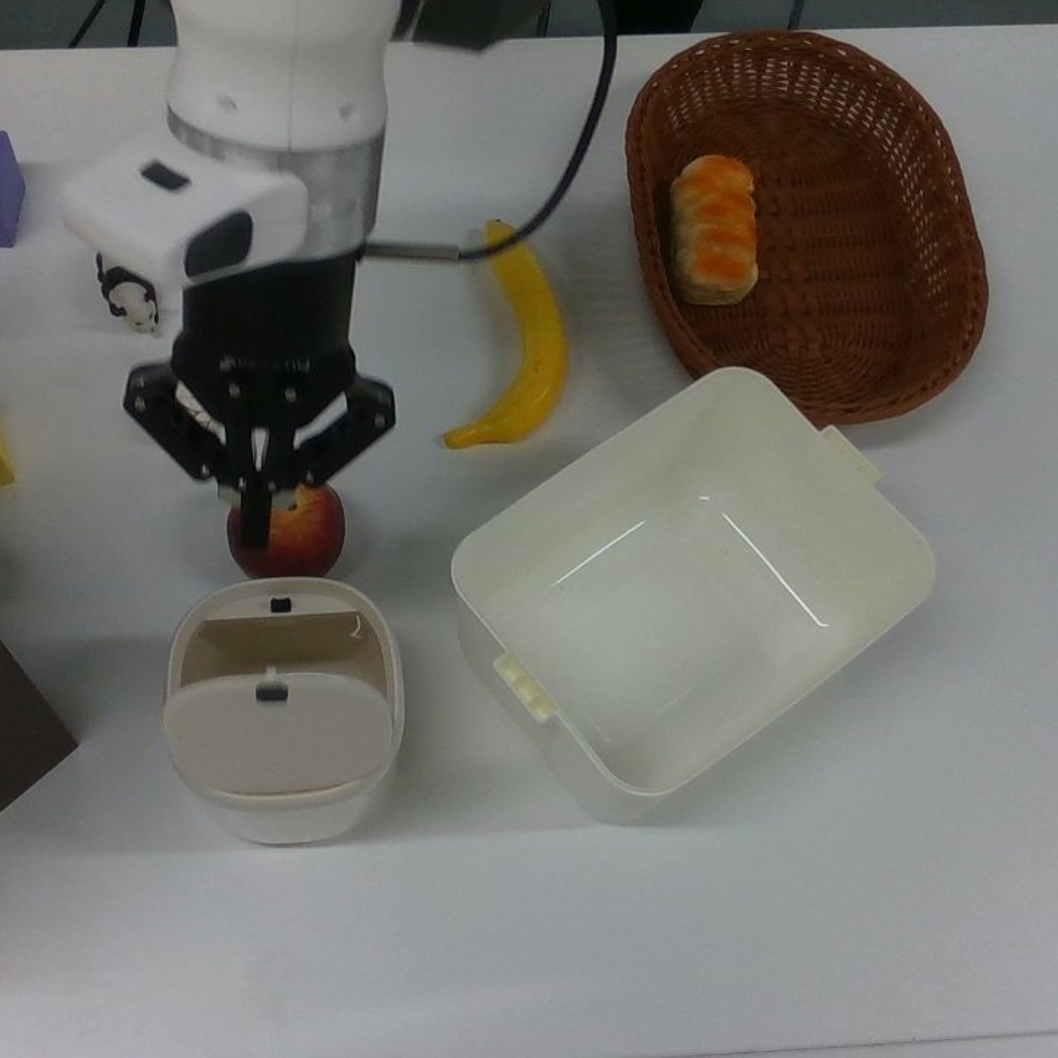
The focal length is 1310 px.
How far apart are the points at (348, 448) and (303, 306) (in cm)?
9.3
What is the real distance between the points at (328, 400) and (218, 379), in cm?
5.1
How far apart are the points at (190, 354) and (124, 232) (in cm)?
10.8
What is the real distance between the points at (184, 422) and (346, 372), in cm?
8.5
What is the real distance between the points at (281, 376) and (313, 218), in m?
0.099
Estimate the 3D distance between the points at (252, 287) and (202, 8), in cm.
11.1
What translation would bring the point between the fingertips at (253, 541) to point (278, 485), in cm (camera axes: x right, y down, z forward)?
1.7, -2.7, -3.8
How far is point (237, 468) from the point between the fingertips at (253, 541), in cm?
5.8
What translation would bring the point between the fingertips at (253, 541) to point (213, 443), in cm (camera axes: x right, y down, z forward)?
-1.5, -4.8, -3.1
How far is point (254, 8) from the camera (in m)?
0.456
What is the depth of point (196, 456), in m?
0.618
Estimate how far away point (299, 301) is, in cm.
54.1
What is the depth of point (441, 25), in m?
0.565
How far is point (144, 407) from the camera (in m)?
0.599
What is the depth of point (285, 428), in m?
0.603
